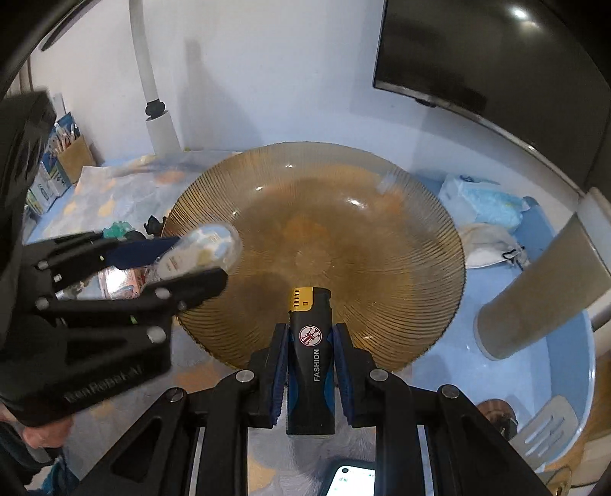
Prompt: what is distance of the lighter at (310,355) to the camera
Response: 11.1 cm

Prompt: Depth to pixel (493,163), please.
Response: 29.7 cm

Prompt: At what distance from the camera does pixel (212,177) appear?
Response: 22.8 cm

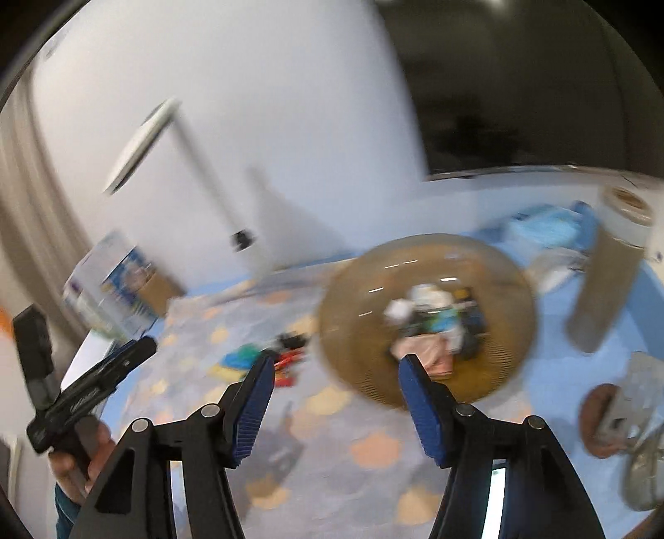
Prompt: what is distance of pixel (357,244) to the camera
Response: 52.2 cm

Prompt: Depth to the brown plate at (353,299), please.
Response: 37.2 cm

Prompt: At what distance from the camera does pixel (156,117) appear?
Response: 19.2 cm

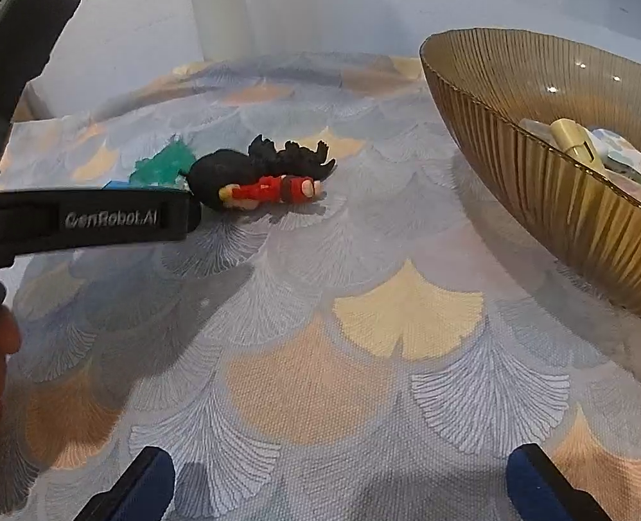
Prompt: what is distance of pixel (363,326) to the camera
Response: 14.4 cm

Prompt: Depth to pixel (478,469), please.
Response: 10.0 cm

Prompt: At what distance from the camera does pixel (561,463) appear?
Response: 9.6 cm

